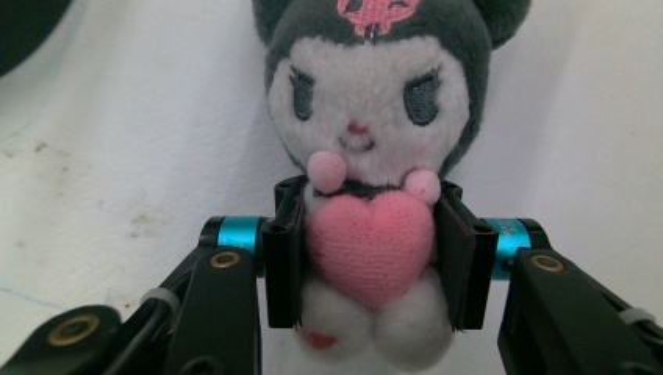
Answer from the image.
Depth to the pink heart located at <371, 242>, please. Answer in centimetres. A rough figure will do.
Roughly 7 centimetres from the viewpoint.
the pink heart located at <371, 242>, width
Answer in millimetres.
26 millimetres or so.
